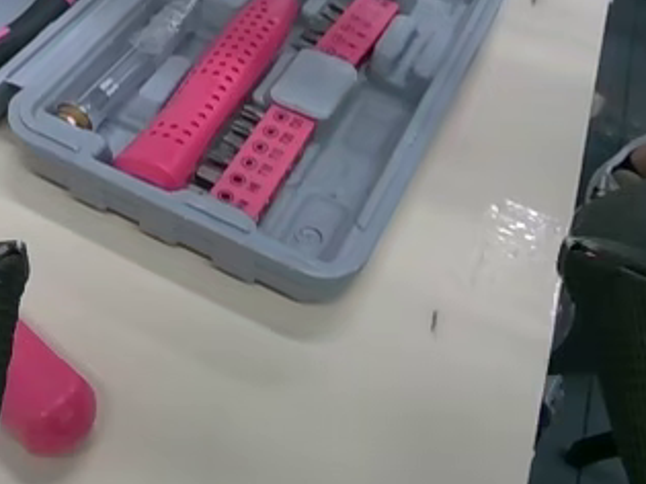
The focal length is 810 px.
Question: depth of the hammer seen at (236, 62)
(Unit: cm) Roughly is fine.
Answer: 26 centimetres

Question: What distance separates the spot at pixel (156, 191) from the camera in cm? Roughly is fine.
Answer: 22 centimetres

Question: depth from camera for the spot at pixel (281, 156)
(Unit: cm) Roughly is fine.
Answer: 24 centimetres

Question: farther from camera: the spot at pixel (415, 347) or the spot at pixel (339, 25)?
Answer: the spot at pixel (339, 25)

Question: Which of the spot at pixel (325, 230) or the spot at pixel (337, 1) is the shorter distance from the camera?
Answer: the spot at pixel (325, 230)

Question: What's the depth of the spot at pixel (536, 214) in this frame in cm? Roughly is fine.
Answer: 27 centimetres

